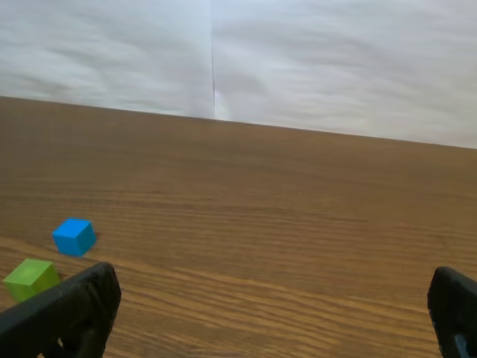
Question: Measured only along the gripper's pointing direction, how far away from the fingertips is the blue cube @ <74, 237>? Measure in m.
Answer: about 0.18 m

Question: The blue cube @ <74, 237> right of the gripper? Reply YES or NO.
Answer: NO

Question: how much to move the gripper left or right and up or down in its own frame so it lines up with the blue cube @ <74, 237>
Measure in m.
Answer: left 0.20 m / down 0.13 m

